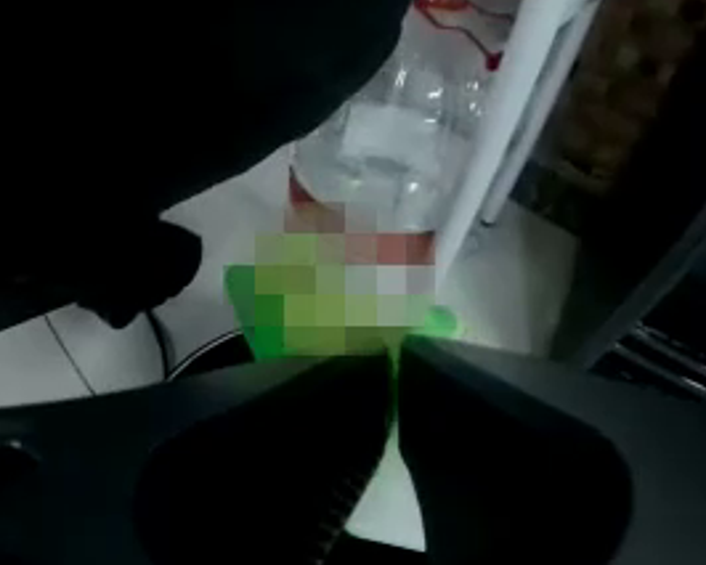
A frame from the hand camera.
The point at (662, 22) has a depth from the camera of 439 mm.
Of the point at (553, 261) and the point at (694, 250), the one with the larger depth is the point at (553, 261).
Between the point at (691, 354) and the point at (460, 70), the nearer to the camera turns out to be the point at (460, 70).
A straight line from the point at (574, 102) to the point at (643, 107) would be 128 mm long.
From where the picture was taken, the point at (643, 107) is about 548 mm away.
